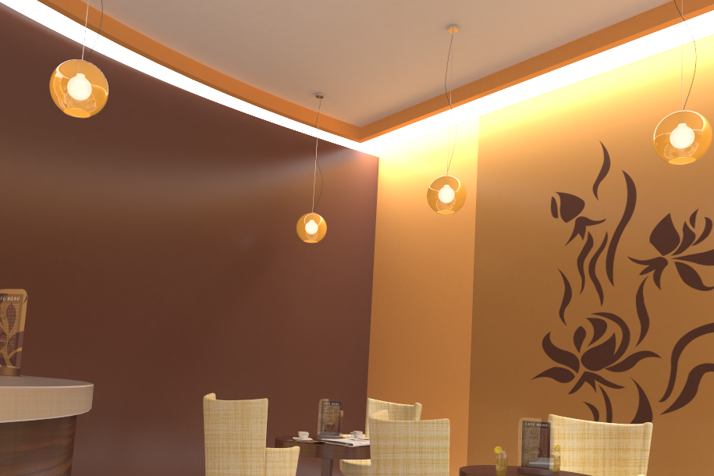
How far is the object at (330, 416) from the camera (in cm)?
569.1
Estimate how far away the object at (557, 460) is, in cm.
437.3
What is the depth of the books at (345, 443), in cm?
542.0
